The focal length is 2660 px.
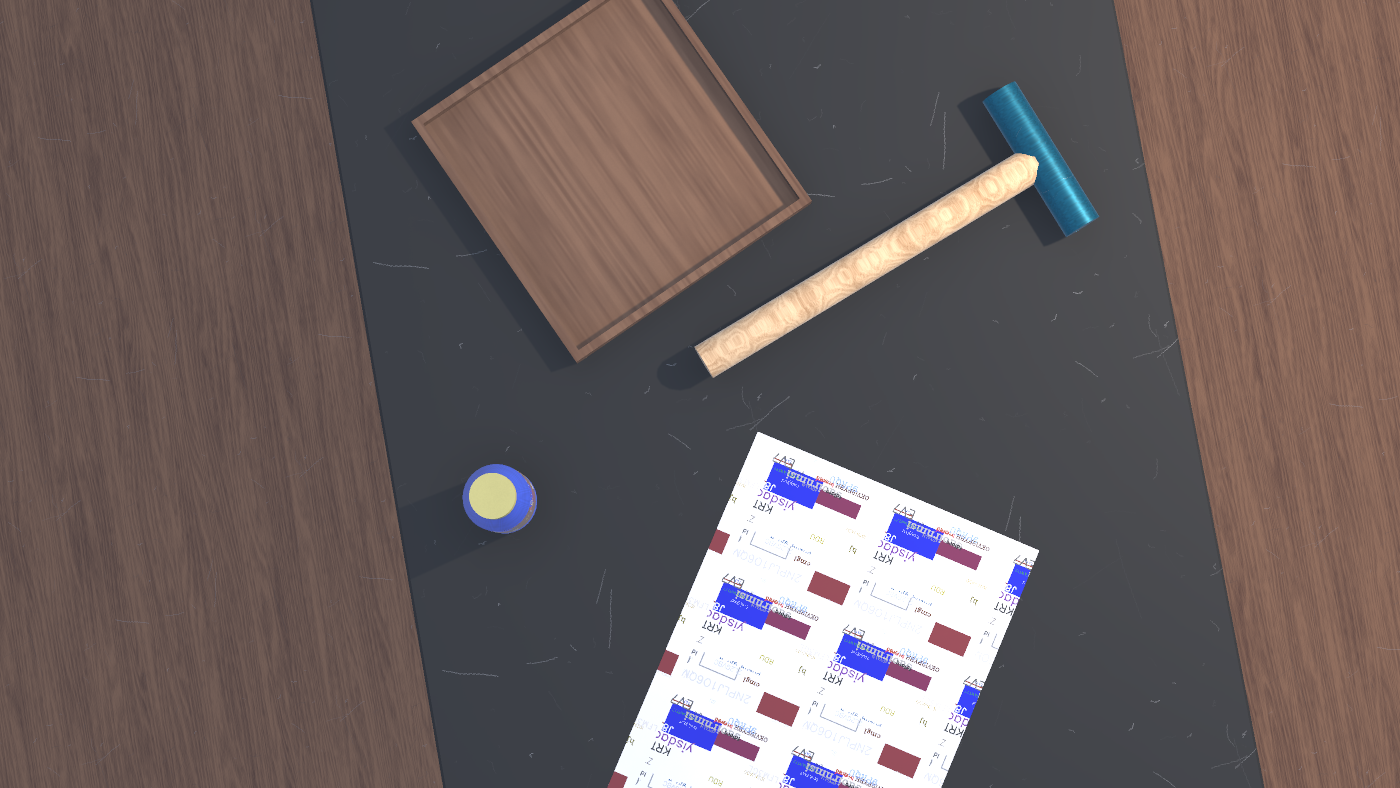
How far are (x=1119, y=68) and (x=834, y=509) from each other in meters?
0.366

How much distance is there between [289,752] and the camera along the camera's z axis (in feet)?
8.114

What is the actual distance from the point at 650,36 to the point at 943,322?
0.935 ft

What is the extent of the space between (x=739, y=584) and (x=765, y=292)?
0.203 metres

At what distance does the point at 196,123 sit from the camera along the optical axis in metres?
2.516

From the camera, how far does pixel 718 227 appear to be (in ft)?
6.044

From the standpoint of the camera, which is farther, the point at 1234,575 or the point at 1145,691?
the point at 1234,575

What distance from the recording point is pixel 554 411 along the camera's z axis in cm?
183.6

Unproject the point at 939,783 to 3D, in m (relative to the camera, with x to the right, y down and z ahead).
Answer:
(0.164, 0.266, 1.817)

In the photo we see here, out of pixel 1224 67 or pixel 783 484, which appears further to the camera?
pixel 1224 67

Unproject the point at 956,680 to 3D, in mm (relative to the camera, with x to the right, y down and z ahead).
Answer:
(176, 196, 1822)

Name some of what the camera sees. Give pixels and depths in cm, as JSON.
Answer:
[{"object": "tray", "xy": [611, 166], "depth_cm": 184.5}]

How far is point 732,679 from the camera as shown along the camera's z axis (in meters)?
1.823

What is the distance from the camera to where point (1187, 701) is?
182.1 cm

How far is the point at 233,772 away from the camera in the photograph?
247.2 centimetres

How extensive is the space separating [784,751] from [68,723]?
3.028ft

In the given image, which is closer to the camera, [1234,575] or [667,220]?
[667,220]

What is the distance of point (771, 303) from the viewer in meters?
1.821
